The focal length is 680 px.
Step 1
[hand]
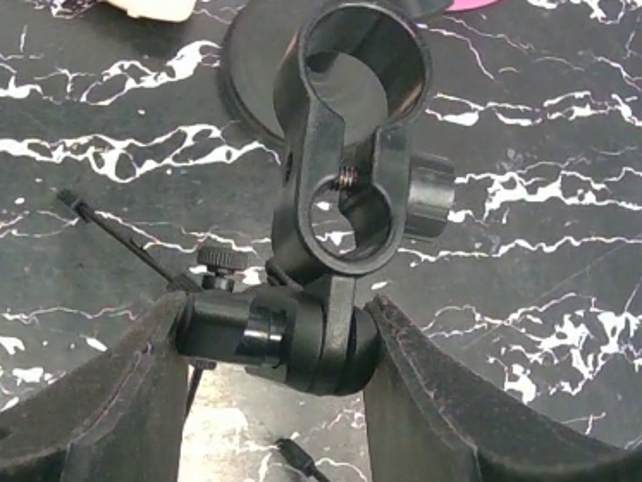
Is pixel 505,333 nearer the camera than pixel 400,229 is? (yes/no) No
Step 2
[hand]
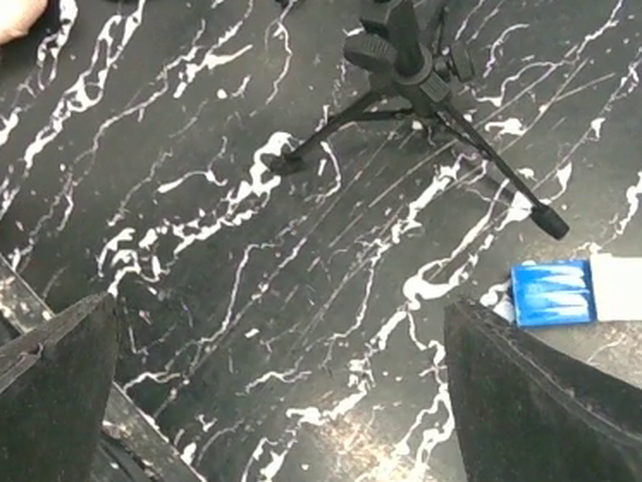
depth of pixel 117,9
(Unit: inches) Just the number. 19.5
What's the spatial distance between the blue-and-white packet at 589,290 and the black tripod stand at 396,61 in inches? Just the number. 6.1
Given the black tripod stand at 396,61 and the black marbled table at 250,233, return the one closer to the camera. black tripod stand
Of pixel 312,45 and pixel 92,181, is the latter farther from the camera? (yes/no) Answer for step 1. Yes
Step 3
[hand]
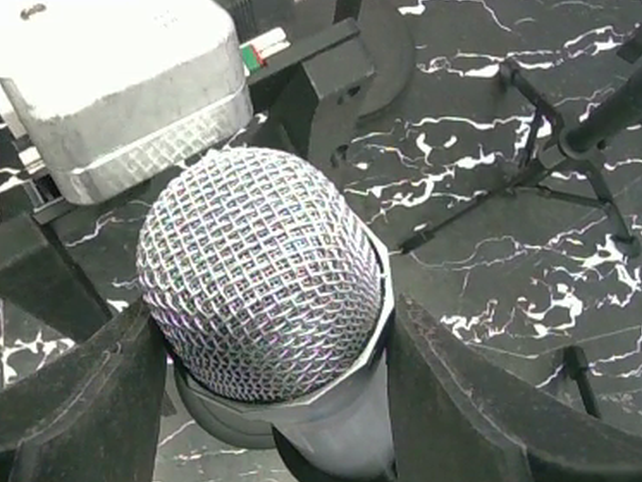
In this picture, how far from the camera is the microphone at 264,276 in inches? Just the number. 4.5
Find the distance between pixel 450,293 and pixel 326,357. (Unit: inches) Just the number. 14.2
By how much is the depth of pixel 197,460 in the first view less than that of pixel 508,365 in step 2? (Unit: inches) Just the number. 1.5
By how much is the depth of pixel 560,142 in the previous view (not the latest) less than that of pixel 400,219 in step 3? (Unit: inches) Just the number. 3.3
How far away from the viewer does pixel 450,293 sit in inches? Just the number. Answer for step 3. 18.6
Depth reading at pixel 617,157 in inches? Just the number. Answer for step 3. 20.0
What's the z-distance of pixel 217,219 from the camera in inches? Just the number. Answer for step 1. 15.5
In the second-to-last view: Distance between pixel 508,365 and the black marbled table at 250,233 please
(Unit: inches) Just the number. 13.4
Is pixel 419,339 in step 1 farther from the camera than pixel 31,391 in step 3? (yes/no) Yes
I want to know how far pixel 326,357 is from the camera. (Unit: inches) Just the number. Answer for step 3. 4.8
